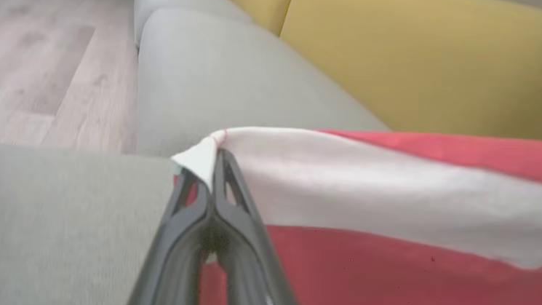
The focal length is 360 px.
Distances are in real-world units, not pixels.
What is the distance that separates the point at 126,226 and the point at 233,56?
725 millimetres

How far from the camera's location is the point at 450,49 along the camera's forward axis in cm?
83.5

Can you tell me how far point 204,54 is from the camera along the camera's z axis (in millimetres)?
916

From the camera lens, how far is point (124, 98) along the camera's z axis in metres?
1.33

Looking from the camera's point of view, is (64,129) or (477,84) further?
(64,129)

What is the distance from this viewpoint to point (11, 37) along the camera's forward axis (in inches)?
59.21

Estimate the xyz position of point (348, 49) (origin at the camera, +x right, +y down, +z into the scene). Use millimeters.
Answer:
(242, -328, 1171)

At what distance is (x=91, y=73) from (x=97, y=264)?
4.635 feet

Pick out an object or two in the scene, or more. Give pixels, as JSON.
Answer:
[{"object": "garment", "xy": [420, 261]}]

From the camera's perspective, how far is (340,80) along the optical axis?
3.884 ft

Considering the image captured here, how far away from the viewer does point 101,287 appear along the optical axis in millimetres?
249

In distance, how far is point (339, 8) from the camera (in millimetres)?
1239

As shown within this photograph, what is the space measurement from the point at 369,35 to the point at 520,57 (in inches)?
17.11

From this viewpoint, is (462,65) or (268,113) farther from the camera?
(462,65)

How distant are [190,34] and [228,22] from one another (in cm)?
32.7

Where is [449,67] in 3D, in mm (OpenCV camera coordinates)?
(384, -186, 829)

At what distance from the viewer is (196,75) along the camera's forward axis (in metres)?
0.78

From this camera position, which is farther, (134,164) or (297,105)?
(297,105)
